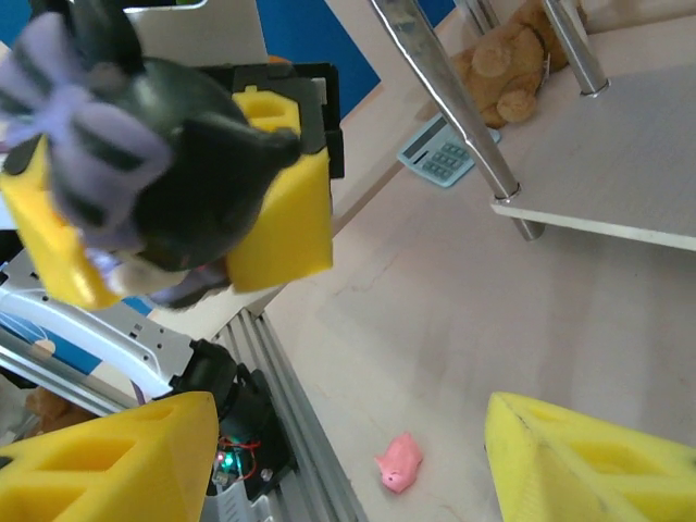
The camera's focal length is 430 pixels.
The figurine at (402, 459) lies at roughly 0.370 meters from the camera.
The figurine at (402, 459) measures 0.043 meters across.
